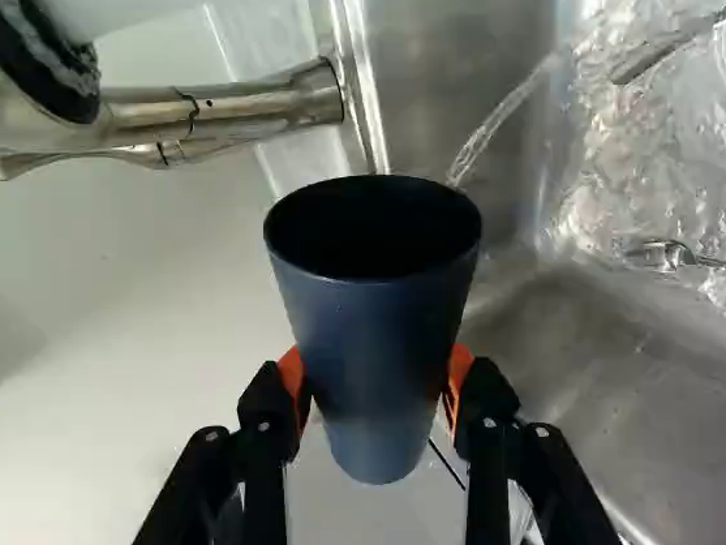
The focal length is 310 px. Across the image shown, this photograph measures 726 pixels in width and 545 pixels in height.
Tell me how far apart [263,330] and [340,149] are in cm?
30.0

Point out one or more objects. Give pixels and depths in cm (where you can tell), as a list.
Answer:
- fork (665,254): 29.5 cm
- dark blue cup (376,318)

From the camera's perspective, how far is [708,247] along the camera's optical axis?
0.264m

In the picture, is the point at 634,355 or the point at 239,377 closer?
the point at 634,355

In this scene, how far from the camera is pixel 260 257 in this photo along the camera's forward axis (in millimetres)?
458

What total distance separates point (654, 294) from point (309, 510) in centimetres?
51.6

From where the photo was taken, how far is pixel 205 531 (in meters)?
0.101

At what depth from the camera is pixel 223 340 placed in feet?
1.586

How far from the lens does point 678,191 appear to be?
0.898 feet

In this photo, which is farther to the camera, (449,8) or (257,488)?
(449,8)

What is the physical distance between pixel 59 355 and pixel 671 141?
70.1cm

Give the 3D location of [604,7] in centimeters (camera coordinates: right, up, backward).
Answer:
(20.9, 23.0, -27.1)

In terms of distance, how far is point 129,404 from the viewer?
45.7 cm

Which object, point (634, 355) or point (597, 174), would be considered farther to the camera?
point (597, 174)

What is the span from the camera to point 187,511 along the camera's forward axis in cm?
9.2

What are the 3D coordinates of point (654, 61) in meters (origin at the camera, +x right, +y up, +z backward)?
(0.245, 0.177, -0.258)

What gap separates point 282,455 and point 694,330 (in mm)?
387

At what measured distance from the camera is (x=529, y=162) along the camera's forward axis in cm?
35.6
